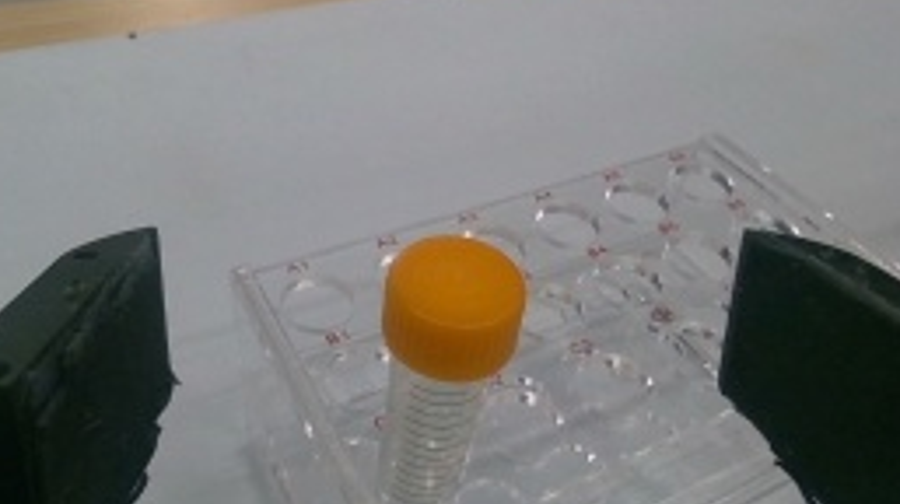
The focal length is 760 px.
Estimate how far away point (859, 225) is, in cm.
32.0
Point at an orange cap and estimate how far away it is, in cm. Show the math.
Pixel: (457, 288)
Opposite edges: (441, 380), (464, 238)
Apparent size = √((464 - 441)² + (380 - 238)²) = 144 px
Real size ≈ 2.2 cm
Depth = focal length × real size / apparent size = 760 × 2.2 / 144 = 11.6 cm
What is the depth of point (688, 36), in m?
0.43
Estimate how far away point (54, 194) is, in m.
0.31
